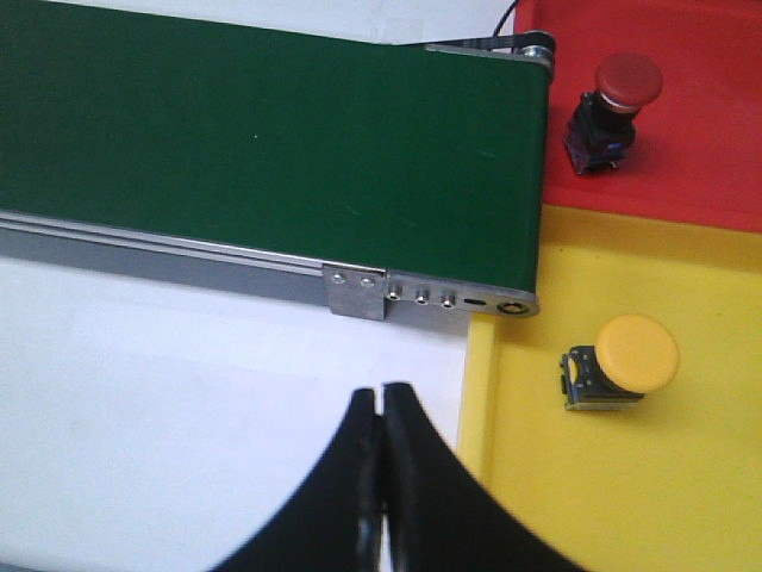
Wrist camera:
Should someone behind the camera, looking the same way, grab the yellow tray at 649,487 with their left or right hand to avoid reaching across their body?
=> right
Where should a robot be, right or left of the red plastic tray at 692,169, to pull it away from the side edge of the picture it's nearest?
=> left
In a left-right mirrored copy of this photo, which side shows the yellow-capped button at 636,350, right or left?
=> left
